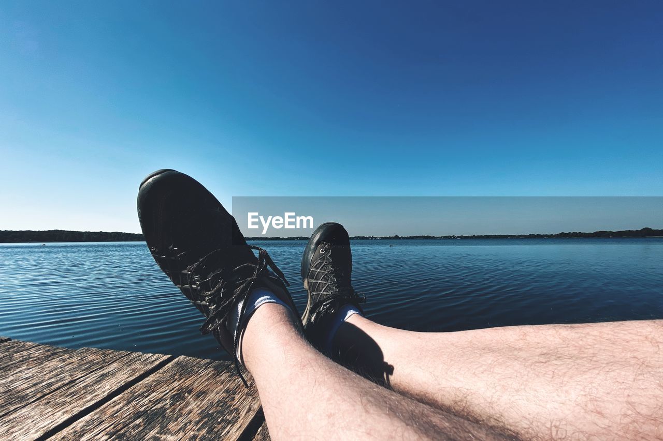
estimated depth of the black hiking boot located at (x=203, y=253) - 0.38 meters
the black hiking boot located at (x=203, y=253)_width - 0.11 meters
